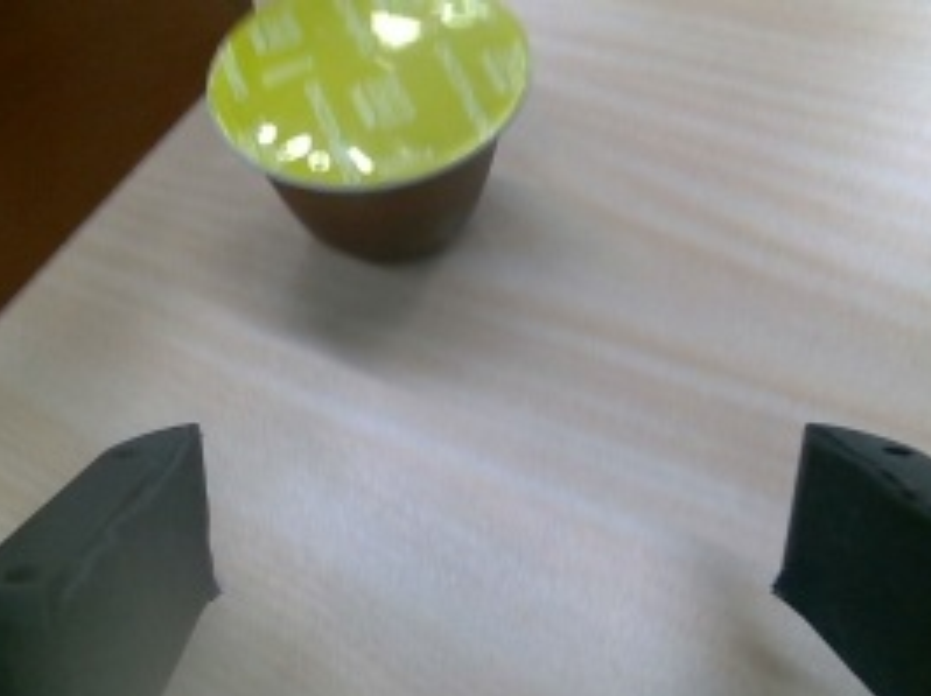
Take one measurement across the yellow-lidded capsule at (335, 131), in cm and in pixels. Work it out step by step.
Actual size ≈ 4.3 cm
Endpoints: (222, 131), (502, 131)
Apparent size = 502 - 222 = 280 px
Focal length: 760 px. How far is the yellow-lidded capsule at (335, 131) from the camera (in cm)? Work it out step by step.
Depth = focal length * actual size / apparent size = 760 * 4.3 / 280 = 11.7 cm
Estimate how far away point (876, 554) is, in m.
0.075
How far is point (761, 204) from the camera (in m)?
0.148
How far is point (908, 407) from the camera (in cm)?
12.6
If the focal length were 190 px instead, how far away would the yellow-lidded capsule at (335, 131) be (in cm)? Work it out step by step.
Depth = focal length * actual size / apparent size = 190 * 4.3 / 280 = 2.9 cm
